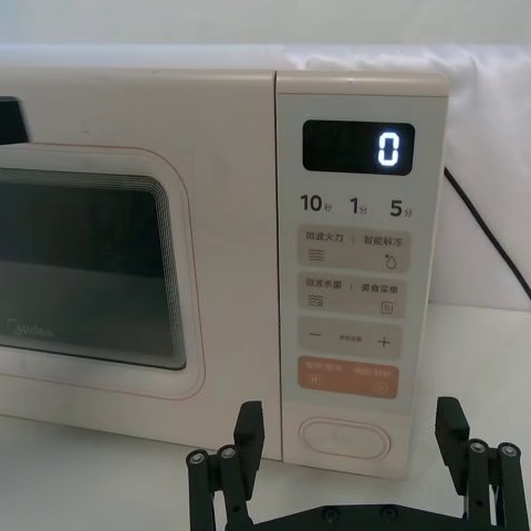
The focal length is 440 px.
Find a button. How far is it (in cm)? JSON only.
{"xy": [344, 439], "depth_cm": 26.7}
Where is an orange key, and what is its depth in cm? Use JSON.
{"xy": [351, 379], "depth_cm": 24.9}
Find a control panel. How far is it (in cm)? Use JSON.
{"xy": [355, 266], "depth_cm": 22.3}
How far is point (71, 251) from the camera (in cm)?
25.7
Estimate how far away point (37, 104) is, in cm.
22.0
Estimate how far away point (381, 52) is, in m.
0.44
